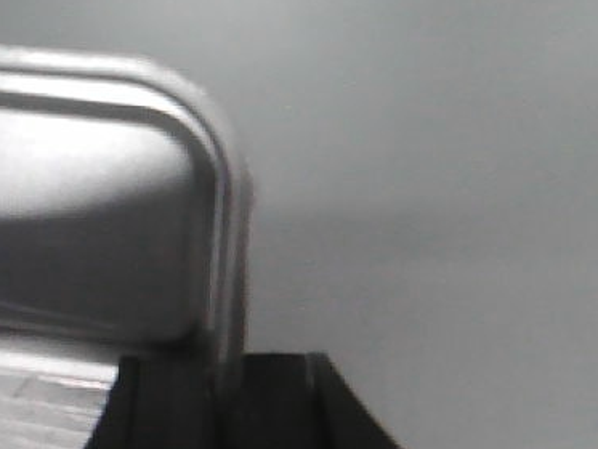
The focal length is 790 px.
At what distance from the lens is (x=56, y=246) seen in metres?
0.13

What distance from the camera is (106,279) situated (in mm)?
132

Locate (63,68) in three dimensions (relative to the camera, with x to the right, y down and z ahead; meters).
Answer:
(-0.036, -0.024, 0.118)

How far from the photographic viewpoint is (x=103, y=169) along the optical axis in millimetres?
123

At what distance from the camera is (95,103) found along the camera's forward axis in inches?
4.73

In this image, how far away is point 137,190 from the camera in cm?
12.4

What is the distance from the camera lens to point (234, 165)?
0.13 metres

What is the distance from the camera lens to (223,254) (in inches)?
4.97

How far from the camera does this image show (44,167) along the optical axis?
0.407 ft

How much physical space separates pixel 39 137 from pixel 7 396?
0.05 meters

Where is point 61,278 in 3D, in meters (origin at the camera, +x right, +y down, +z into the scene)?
(-0.041, 0.009, 0.134)

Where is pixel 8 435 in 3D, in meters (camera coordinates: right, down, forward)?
(-0.054, 0.039, 0.144)

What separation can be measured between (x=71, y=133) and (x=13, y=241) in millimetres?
23

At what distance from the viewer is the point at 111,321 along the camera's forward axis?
0.14 metres

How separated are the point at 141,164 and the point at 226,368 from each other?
0.04 metres
